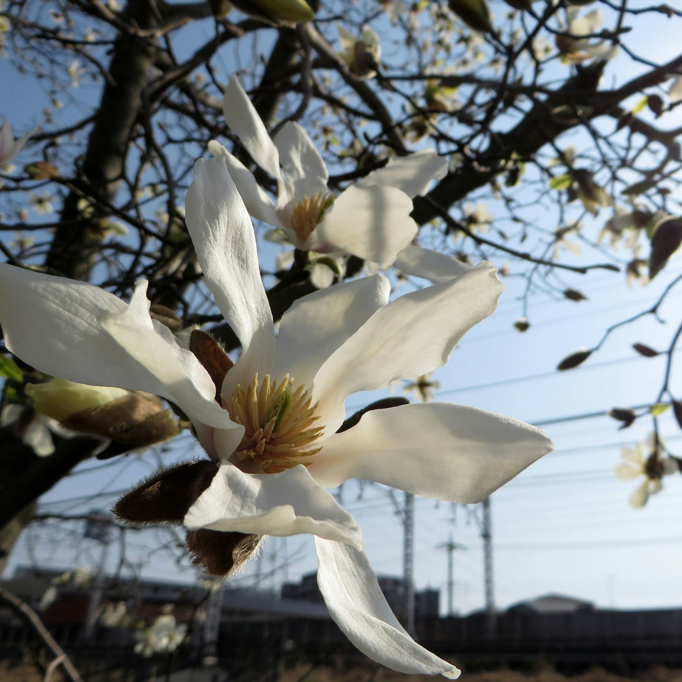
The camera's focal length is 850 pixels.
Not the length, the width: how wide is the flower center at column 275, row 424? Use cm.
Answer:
2.1 centimeters
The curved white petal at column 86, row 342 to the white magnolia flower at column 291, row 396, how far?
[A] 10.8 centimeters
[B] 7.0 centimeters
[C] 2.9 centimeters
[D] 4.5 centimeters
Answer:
[D]
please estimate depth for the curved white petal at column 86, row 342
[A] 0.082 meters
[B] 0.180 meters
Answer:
[B]
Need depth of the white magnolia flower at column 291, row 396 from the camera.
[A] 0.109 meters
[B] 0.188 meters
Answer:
[B]
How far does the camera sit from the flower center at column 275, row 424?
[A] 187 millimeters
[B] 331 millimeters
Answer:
[A]
